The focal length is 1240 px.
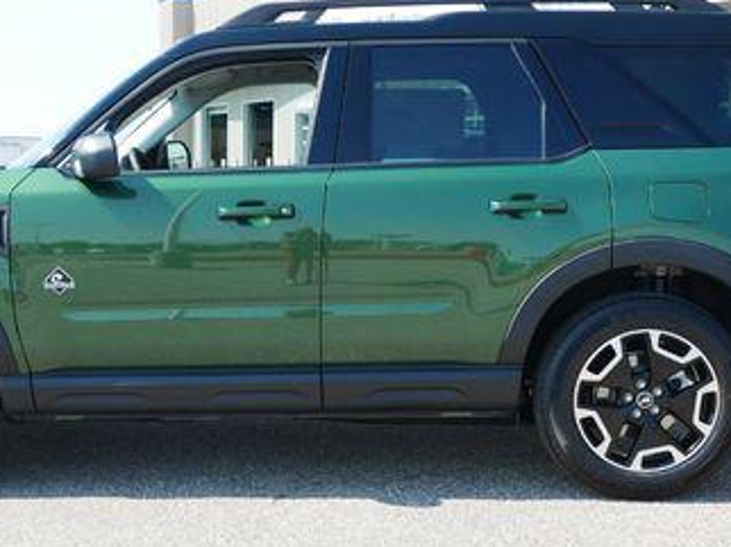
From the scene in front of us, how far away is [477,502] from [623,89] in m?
1.72

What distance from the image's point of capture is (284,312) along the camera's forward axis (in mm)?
4801

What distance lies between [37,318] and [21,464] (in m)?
0.95

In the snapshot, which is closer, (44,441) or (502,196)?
(502,196)

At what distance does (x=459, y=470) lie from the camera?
17.5 feet

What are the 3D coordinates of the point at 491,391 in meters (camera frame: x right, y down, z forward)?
(0.49, 0.47, 4.89)

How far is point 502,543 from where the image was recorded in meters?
4.32

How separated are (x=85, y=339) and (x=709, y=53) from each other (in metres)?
2.72

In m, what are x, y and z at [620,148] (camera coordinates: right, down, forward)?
(0.99, -0.48, 4.95)

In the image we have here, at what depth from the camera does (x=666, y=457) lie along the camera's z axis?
4.89 meters

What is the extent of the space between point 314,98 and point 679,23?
148 centimetres

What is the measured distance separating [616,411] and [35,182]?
2451mm

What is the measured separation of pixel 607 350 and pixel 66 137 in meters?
2.29

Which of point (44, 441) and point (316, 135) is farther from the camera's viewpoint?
point (44, 441)

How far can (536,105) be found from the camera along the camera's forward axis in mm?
4969

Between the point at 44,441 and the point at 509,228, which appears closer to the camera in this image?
the point at 509,228

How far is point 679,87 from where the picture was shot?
5.03m

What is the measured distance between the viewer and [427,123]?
496 centimetres

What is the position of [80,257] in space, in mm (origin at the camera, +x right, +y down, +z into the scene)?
(-1105, -63, 4739)

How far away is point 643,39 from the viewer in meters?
5.05

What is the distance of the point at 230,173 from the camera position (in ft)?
15.9
